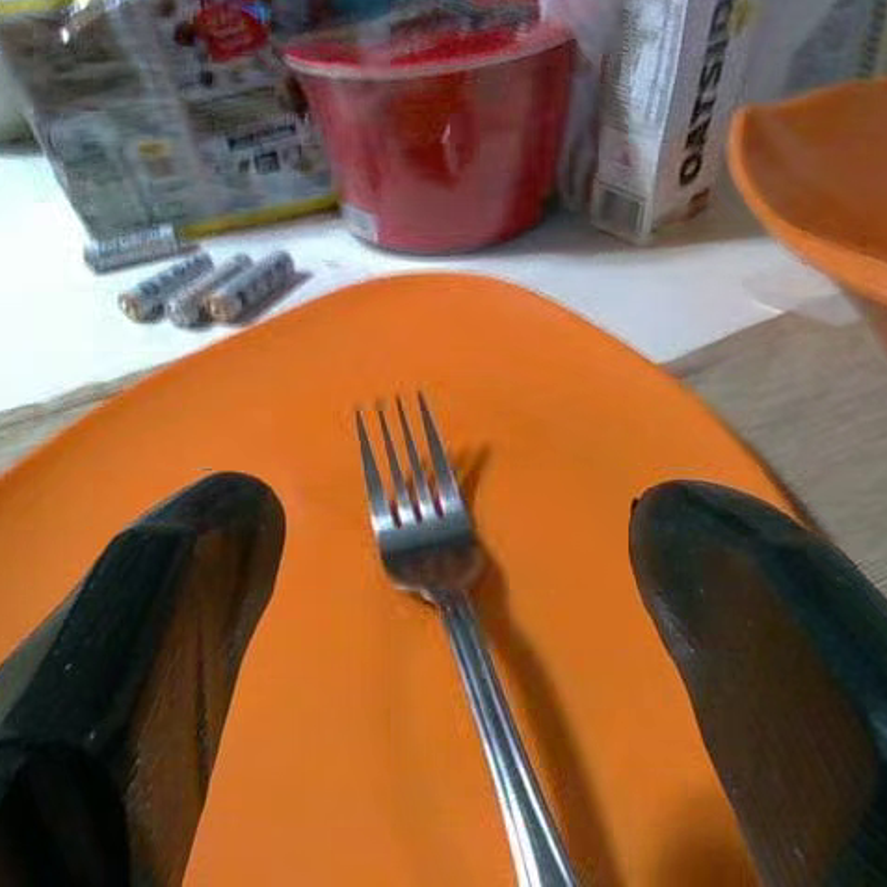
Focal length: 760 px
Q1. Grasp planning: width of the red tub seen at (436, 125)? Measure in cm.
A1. Roughly 9.9 cm

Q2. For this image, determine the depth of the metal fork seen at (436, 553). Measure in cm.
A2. Roughly 18.5 cm

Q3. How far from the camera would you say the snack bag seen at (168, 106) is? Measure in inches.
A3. Roughly 13.0 in

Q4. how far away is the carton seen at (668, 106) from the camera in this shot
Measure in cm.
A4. Roughly 27.2 cm

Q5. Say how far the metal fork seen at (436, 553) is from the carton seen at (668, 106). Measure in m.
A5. Roughly 0.193 m

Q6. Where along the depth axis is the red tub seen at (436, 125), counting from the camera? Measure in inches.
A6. Roughly 11.4 in

